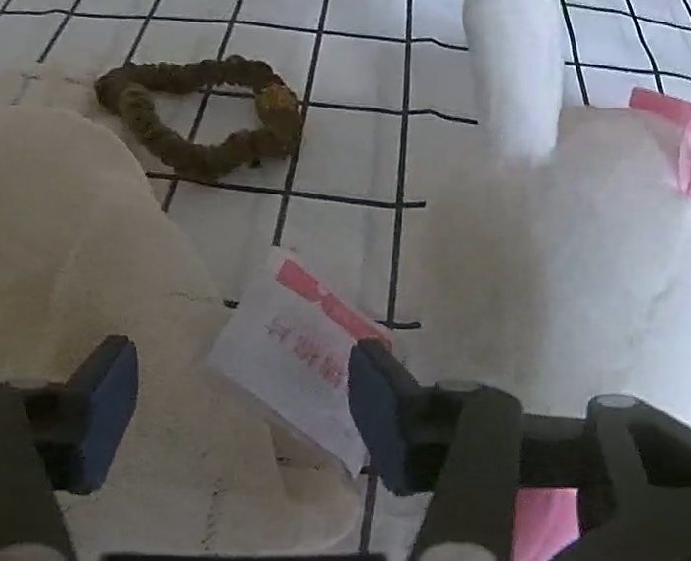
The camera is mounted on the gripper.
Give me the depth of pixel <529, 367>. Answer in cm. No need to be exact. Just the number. 15
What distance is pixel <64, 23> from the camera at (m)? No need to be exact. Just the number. 0.30
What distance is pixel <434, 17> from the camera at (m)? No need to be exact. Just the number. 0.31
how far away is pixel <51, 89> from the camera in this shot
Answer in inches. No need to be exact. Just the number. 10
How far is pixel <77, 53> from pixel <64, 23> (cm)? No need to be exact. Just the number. 3
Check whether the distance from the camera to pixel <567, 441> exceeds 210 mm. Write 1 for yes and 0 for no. 0
